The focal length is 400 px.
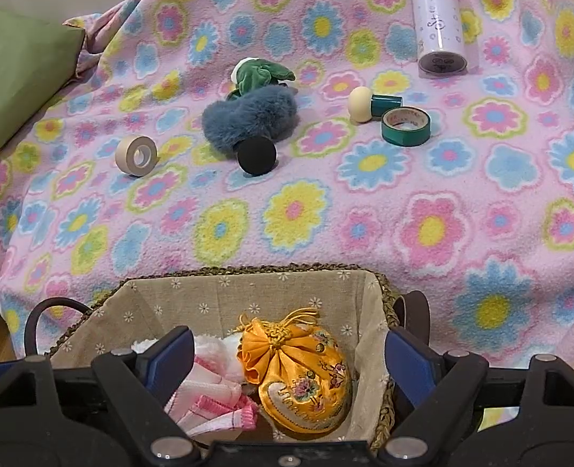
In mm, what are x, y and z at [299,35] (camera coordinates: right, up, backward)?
(18, 284, -527)

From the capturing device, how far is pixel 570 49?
0.930ft

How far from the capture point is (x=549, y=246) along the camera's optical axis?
0.24 metres

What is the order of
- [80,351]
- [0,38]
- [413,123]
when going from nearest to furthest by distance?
1. [80,351]
2. [413,123]
3. [0,38]

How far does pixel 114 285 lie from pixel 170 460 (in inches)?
13.52

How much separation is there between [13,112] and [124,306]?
1.419ft

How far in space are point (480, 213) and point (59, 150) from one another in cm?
59.3

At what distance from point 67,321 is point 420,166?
380mm

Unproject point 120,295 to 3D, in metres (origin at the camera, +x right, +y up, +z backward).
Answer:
(-0.146, -0.054, -0.327)

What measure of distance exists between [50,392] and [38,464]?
2.5 centimetres

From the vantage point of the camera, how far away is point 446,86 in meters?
0.42

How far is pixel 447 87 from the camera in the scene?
421 mm

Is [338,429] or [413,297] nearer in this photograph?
[413,297]

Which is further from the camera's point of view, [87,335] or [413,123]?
[413,123]

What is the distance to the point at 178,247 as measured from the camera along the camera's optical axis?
34.4 cm

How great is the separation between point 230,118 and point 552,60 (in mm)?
354

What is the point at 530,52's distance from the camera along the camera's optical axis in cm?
36.8

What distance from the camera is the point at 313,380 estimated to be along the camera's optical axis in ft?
0.81

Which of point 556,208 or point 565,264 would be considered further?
point 556,208

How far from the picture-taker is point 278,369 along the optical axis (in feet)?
0.82

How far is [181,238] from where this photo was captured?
34.7 cm

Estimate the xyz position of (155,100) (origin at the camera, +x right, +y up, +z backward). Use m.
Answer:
(-0.210, 0.212, -0.588)

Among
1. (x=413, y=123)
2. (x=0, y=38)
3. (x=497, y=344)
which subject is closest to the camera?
(x=497, y=344)
